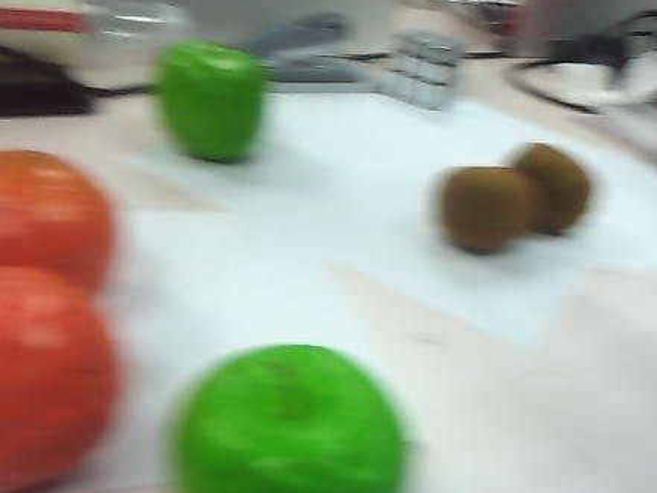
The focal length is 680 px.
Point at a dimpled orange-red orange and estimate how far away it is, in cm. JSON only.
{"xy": [11, 355], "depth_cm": 21.0}
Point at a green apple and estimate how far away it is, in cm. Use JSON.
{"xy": [210, 86], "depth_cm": 44.6}
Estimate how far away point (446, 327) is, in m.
0.380
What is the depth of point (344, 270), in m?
0.408
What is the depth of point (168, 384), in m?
0.303
